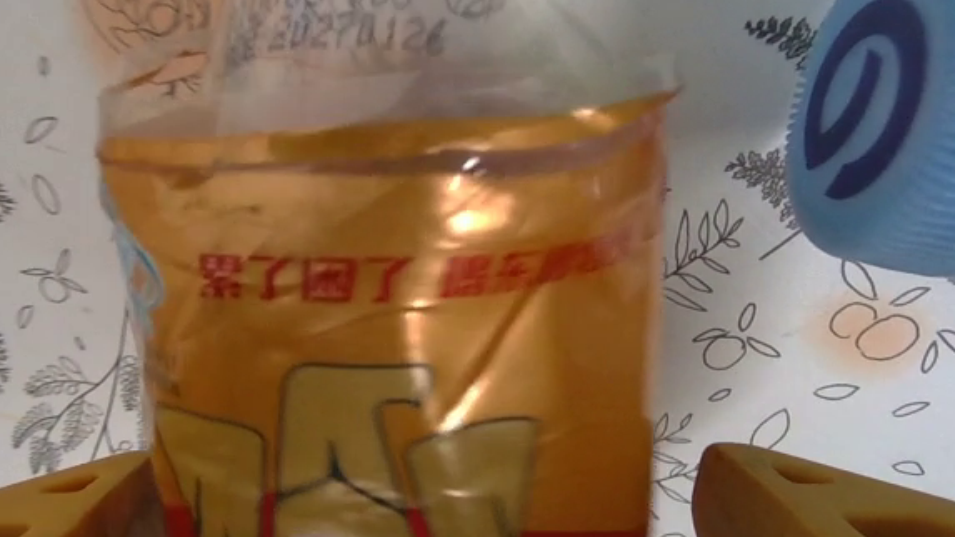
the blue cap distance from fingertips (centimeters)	7.0
